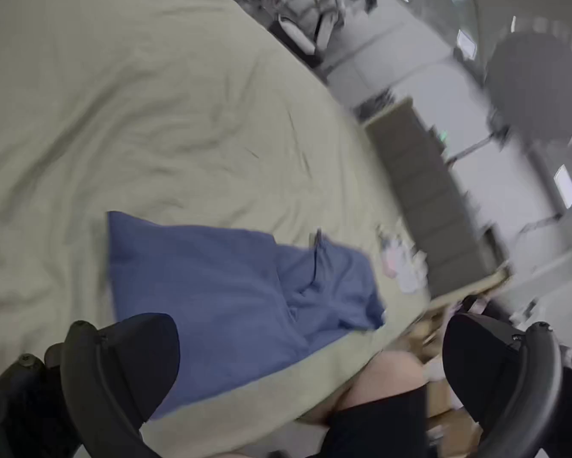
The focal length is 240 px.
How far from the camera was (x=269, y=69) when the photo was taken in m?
0.58

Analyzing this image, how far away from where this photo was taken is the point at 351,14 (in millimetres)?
1782

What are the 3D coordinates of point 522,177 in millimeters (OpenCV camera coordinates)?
(7276, -1348, 4944)

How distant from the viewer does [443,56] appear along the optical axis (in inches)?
78.55

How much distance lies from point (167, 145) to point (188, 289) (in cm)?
15.9

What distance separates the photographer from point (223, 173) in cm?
30.4

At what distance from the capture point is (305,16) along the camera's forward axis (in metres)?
3.58

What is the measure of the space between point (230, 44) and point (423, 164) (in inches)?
45.13

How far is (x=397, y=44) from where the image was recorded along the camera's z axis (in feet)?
8.00

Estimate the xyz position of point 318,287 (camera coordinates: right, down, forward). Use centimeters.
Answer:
(4.5, 8.5, 34.2)

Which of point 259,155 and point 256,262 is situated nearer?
point 256,262

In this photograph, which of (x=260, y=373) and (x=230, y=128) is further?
(x=230, y=128)

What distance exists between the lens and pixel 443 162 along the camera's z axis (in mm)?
1088

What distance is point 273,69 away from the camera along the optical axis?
0.60m

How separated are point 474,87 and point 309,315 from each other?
31.067 feet

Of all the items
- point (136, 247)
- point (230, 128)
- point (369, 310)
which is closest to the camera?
point (136, 247)

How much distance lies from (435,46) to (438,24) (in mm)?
7347

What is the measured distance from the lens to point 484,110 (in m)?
5.41

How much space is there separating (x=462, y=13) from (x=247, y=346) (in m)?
10.21

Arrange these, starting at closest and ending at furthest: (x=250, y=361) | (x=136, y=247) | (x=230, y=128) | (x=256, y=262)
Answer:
(x=136, y=247) → (x=250, y=361) → (x=256, y=262) → (x=230, y=128)

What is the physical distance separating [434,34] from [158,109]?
143.47 inches

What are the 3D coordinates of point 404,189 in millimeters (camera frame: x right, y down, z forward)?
(657, -208, 1223)
